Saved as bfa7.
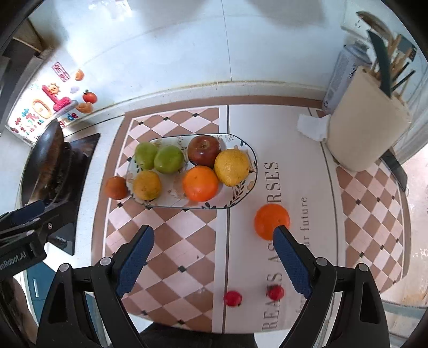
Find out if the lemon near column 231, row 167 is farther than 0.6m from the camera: No.
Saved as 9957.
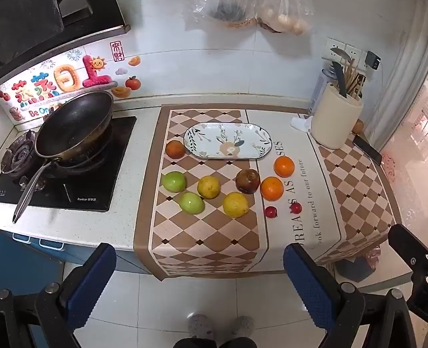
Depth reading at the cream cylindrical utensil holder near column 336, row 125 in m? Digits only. 0.586
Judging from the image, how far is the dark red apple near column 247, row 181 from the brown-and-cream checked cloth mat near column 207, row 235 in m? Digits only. 0.169
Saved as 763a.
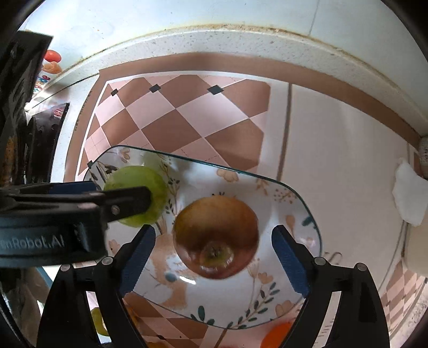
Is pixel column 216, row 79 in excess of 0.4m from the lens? No.
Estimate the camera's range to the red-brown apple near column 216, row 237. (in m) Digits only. 0.093
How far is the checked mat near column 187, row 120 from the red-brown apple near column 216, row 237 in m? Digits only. 0.129
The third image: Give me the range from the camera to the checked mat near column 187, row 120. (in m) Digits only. 0.170
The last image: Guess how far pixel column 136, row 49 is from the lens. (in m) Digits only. 0.165
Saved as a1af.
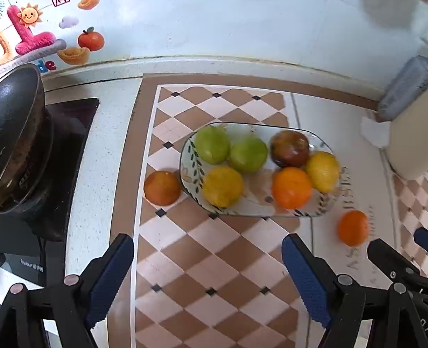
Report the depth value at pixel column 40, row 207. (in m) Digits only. 0.308
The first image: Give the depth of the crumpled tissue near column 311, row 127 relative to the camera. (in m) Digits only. 0.333
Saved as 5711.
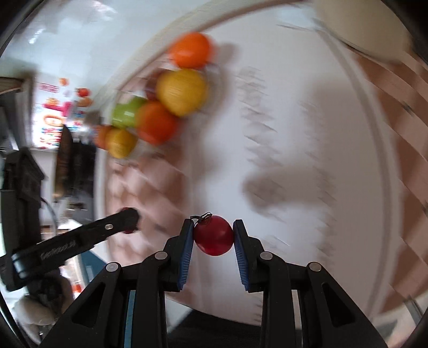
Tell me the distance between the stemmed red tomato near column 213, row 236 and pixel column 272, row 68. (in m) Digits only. 0.209
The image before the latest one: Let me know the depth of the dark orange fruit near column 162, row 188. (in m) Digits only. 0.292
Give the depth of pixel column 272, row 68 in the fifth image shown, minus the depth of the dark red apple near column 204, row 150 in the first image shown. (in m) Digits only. -0.119
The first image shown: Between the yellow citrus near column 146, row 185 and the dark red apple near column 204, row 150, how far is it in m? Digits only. 0.124
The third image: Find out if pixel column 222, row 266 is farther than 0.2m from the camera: No.
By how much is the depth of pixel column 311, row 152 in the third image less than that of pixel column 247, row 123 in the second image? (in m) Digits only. 0.573
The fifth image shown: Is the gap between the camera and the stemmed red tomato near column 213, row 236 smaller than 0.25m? Yes.
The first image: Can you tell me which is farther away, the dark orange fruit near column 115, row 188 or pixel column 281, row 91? pixel column 281, row 91
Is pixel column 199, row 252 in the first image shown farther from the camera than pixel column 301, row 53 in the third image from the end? Yes.
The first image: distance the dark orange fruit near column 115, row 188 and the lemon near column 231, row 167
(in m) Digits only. 0.243
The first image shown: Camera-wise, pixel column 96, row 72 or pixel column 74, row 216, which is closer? pixel column 96, row 72
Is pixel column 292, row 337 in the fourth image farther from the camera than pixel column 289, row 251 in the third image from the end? Yes.
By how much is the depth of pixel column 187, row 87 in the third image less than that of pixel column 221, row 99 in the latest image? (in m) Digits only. 0.032
